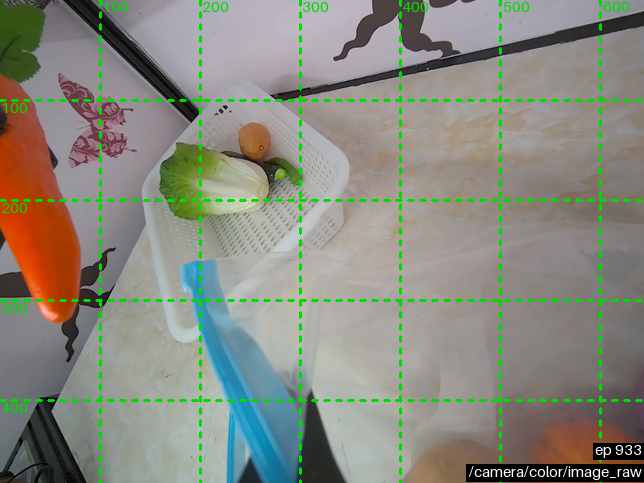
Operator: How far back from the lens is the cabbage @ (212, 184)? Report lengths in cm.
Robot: 39.1 cm
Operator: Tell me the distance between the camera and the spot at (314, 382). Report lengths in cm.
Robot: 30.2 cm
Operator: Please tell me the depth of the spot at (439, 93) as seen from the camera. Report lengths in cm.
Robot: 38.8 cm
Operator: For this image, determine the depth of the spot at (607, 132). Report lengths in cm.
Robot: 28.9 cm
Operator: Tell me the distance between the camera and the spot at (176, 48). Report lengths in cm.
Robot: 55.6 cm
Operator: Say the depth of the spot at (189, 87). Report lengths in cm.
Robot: 65.3 cm
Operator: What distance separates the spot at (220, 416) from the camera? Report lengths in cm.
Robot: 34.3 cm
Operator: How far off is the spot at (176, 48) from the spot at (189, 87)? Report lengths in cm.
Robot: 10.4 cm
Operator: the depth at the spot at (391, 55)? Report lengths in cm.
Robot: 45.3 cm
